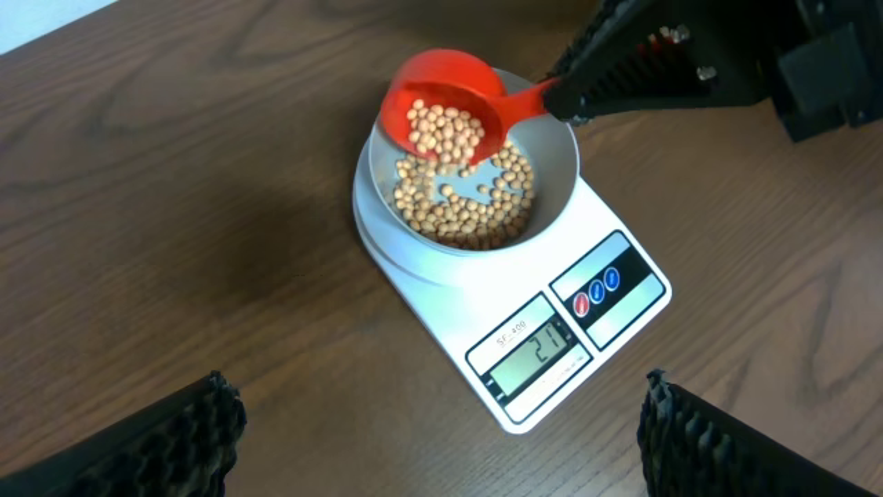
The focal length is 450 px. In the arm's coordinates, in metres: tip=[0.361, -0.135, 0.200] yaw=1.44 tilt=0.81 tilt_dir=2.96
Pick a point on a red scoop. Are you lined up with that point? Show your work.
Red scoop: at (443, 76)
Spot straight below the gripper: (424, 411)
Offset right in the picture ≈ 0.002 m
Offset up in the picture ≈ 0.141 m
Picture right, in the arm's axes = (cos(yaw), sin(yaw)) = (cos(1.44), sin(1.44)) = (0.130, 0.991)
Picture up, in the arm's axes = (-sin(yaw), cos(yaw)) = (-0.991, 0.130)
Move = offset right × picture right + offset up × picture up = 0.002 × (0.130, 0.991) + 0.141 × (-0.991, 0.130) = (-0.139, 0.020) m
New position = tip + move = (0.361, -0.135) + (-0.139, 0.020) = (0.222, -0.115) m
Length of the move = √((-0.139)² + 0.020²) = 0.140 m
Lined up (within 0.02 m)? 0.140 ≥ 0.02, so no
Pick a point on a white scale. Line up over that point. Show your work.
White scale: at (531, 311)
Spot straight below the gripper: (424, 411)
Offset right in the picture ≈ 0.067 m
Offset up in the picture ≈ 0.062 m
Picture right, in the arm's axes = (cos(yaw), sin(yaw)) = (cos(1.44), sin(1.44)) = (0.130, 0.991)
Picture up, in the arm's axes = (-sin(yaw), cos(yaw)) = (-0.991, 0.130)
Move = offset right × picture right + offset up × picture up = 0.067 × (0.130, 0.991) + 0.062 × (-0.991, 0.130) = (-0.053, 0.074) m
New position = tip + move = (0.361, -0.135) + (-0.053, 0.074) = (0.308, -0.061) m
Length of the move = √((-0.053)² + 0.074²) = 0.091 m
Lined up to begin with (within 0.02 m)? 0.091 ≥ 0.02, so no
